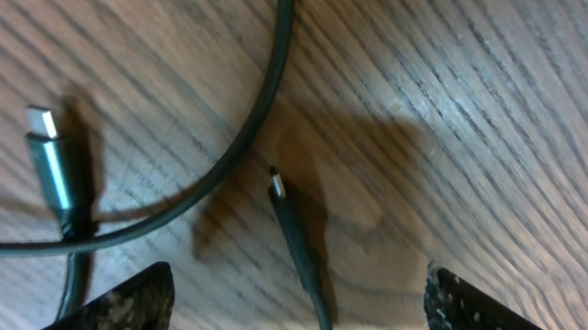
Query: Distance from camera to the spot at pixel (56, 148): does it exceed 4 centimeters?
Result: Yes.
